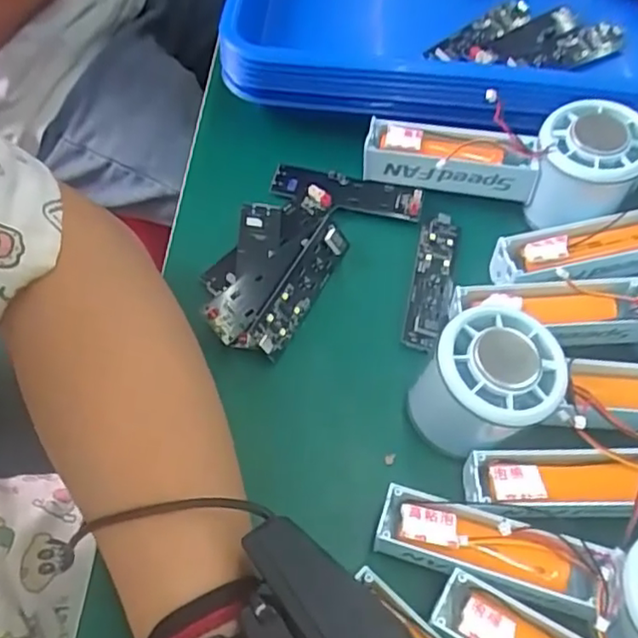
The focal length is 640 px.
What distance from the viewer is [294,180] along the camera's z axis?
389mm

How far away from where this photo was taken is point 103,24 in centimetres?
67.5

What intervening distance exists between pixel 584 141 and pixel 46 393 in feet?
0.977

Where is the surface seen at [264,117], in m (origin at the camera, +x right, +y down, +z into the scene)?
(-0.034, -0.125, 0.408)

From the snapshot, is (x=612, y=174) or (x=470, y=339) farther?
(x=612, y=174)

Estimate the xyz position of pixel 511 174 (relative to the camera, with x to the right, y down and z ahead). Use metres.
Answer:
(0.107, -0.080, 0.371)

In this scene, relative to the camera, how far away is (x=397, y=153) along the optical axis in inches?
14.74

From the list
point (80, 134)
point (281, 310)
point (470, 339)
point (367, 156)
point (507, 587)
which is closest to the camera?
point (507, 587)

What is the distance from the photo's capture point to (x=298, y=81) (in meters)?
0.375

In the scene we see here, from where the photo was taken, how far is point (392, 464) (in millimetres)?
312

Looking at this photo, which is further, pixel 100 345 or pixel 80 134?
pixel 80 134

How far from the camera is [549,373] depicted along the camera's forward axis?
283 millimetres

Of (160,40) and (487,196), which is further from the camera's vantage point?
(160,40)

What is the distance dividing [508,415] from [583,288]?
103 mm

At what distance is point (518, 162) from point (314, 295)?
0.137 meters

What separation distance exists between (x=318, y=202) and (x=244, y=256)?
56 mm

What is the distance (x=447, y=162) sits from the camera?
36.7 cm

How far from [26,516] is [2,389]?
758 millimetres

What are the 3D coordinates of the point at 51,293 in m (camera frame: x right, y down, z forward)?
(-0.112, -0.011, 0.262)

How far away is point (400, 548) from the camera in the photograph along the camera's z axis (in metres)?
0.270

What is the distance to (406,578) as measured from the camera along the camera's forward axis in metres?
0.284

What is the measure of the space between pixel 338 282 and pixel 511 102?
14.6 centimetres

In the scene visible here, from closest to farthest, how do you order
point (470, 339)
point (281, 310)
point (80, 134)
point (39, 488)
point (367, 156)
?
point (470, 339)
point (281, 310)
point (367, 156)
point (39, 488)
point (80, 134)
